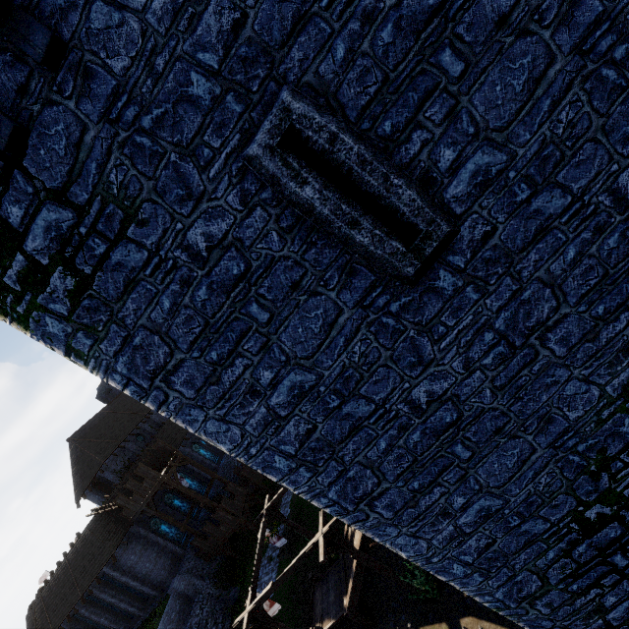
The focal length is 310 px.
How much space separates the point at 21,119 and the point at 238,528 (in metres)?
33.9

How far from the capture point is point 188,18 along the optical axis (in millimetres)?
3234

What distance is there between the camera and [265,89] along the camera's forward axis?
3.41m

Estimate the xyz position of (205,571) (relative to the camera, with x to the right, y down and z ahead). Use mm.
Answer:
(-10117, 23941, 29297)

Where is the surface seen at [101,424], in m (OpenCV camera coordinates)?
(-28.04, 14.44, 41.44)

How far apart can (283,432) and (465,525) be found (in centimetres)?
334

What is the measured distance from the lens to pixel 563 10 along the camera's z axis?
3.21m

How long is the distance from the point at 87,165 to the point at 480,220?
4.63 metres

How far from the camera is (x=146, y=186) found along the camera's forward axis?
3.67 metres

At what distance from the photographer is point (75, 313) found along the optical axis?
13.4 feet

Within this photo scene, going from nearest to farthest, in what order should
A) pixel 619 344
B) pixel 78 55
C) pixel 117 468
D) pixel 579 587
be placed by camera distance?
pixel 78 55, pixel 619 344, pixel 579 587, pixel 117 468

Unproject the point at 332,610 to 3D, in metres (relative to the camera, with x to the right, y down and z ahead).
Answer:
(1.05, 17.09, 18.14)

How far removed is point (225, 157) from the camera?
11.8 ft

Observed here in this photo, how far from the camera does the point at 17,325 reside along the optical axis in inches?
169

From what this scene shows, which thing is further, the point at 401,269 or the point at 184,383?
the point at 184,383

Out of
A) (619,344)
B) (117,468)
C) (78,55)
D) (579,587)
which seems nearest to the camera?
(78,55)

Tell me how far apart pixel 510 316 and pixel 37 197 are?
19.7 ft

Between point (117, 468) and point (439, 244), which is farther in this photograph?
point (117, 468)

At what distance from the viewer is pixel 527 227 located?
12.4 feet

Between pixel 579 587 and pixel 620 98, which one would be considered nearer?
pixel 620 98

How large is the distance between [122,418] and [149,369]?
155 feet

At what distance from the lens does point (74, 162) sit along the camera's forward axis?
11.8ft

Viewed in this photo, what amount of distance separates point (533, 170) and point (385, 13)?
232 cm
